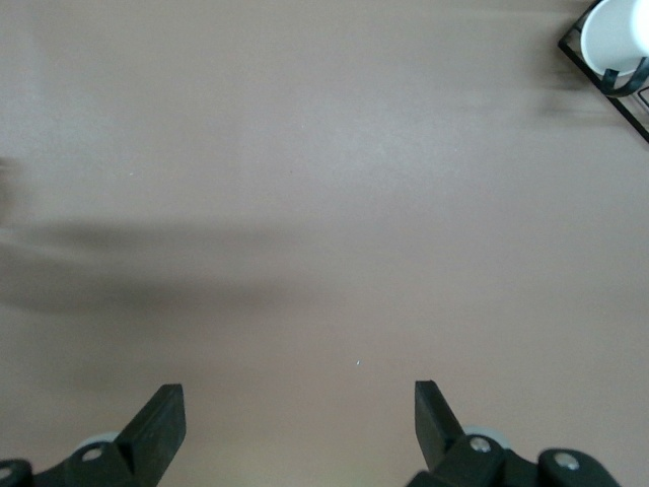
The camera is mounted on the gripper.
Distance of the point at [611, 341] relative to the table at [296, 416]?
0.518 metres
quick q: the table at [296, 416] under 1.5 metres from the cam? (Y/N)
Y
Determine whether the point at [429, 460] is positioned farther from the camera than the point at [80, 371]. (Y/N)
N
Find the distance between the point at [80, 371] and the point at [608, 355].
0.835 metres
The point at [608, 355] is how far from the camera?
0.624 metres
